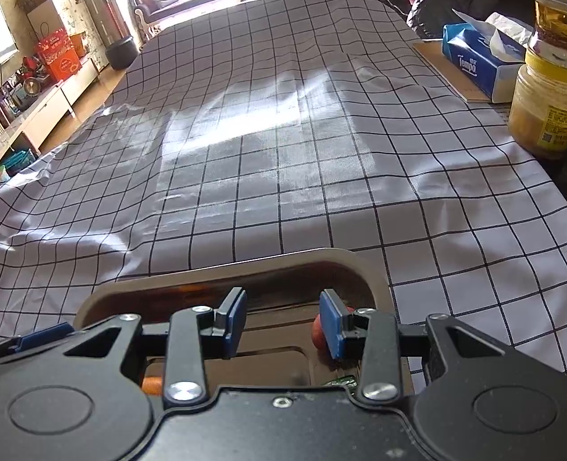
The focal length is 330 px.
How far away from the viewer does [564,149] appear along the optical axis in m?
0.254

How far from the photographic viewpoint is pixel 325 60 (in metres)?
0.483

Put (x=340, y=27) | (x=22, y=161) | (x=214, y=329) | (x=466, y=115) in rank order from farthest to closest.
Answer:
1. (x=22, y=161)
2. (x=340, y=27)
3. (x=466, y=115)
4. (x=214, y=329)

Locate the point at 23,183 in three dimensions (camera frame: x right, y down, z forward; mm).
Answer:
(-433, -71, 428)

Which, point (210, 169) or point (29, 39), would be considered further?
point (29, 39)

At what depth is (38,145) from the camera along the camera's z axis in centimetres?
225.5

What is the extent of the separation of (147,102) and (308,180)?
41.2 cm

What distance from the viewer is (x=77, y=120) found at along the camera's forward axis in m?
2.549

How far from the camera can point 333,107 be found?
1.246ft

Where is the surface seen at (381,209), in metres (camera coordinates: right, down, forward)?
(0.082, -0.018, 0.271)

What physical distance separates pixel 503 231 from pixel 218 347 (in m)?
0.259

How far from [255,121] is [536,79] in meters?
0.334

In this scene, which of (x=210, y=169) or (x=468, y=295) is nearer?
(x=468, y=295)

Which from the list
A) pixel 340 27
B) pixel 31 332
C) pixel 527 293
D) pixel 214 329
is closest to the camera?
pixel 214 329

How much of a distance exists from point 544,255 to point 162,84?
0.669 metres

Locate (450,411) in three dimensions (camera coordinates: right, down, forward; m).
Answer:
(0.030, 0.033, 0.048)

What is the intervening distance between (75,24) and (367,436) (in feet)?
14.266

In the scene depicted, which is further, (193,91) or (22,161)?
(22,161)

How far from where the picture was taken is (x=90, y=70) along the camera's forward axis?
115.92 inches

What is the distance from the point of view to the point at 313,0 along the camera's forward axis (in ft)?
1.810

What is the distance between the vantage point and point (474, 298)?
217 millimetres

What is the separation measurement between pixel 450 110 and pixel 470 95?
2.10 inches

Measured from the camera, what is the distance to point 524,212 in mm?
247
